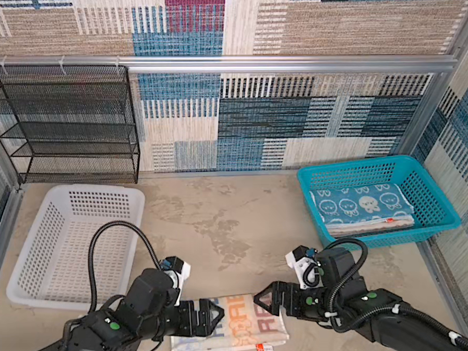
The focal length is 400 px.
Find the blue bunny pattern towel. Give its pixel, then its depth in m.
(368, 207), 1.099 m
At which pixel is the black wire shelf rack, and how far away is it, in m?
(57, 123), 1.119 m
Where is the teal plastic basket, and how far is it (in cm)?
(433, 213), 104.3 cm
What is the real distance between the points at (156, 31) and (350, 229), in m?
0.706
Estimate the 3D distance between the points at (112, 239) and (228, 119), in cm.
46.6
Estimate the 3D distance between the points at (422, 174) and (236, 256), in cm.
55.8
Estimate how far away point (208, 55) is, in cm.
97.0
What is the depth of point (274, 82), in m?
1.036
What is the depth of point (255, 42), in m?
0.944
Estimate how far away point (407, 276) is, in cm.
99.8
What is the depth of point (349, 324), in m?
0.647
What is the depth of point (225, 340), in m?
0.870
